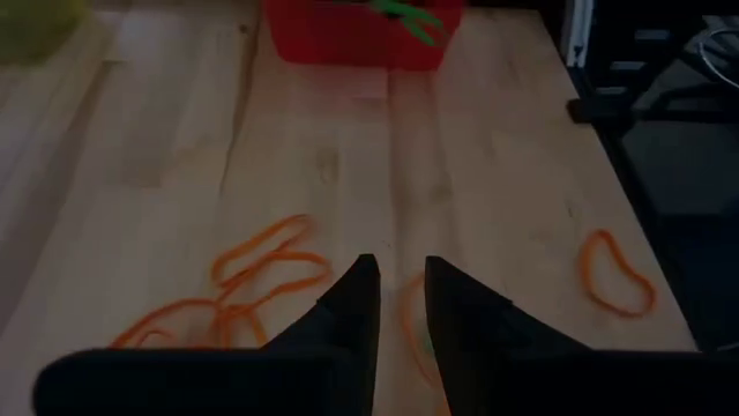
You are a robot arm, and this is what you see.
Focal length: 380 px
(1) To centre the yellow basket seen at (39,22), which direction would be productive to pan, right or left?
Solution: Left.
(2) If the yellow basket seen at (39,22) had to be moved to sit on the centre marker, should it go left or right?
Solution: Right.
